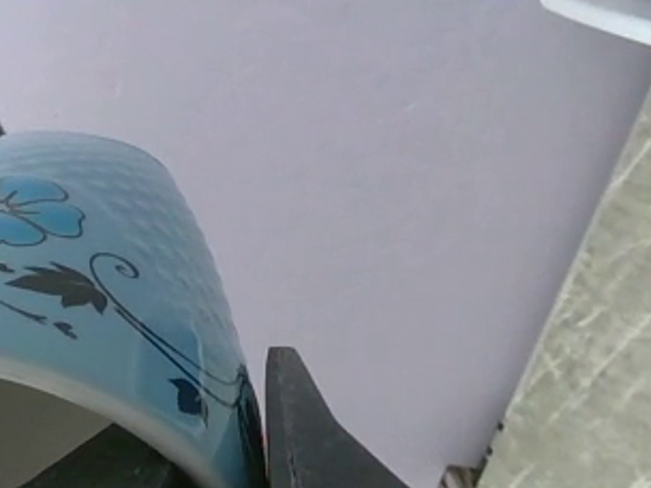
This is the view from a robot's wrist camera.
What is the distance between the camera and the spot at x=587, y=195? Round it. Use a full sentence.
Looking through the camera, the spot at x=587, y=195 is about 76 cm away.

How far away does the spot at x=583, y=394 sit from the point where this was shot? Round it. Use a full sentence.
Measured from the camera, the spot at x=583, y=394 is 69 cm away.

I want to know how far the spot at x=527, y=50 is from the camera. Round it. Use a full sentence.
Judging by eye, the spot at x=527, y=50 is 72 cm from the camera.

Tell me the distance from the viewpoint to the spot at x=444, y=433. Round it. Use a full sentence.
From where the picture was taken, the spot at x=444, y=433 is about 86 cm away.

